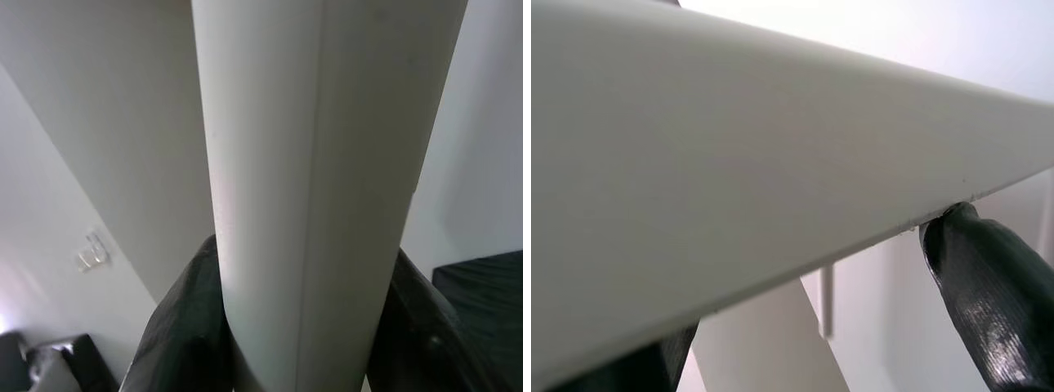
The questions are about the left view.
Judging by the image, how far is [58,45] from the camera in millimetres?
790

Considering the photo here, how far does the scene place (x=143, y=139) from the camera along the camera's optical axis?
2.710ft

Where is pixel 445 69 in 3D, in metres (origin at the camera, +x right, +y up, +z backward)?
(0.026, 0.018, -0.048)

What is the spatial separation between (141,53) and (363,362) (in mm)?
877

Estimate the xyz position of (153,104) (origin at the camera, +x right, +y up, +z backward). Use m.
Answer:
(-0.272, 0.224, -0.815)

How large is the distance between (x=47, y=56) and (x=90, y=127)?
19.2 centimetres

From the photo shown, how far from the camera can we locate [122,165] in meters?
0.83

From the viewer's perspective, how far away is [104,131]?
2.680ft

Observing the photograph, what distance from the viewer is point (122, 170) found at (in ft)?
2.75

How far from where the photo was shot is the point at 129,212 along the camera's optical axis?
86.7 cm

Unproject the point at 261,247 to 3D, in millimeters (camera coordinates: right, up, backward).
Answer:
(0, -8, -54)

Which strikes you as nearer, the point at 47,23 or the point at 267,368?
the point at 267,368

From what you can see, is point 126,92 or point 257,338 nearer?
point 257,338

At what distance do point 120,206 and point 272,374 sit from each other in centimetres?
88.1

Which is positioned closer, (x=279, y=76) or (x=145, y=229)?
(x=279, y=76)

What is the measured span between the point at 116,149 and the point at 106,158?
0.106 ft

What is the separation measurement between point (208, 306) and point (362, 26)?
0.166ft

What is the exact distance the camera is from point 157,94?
81.3 centimetres

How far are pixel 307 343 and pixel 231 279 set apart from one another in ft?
0.06

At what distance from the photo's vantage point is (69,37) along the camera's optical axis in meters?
0.79

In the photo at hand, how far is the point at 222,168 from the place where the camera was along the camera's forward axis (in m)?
0.06
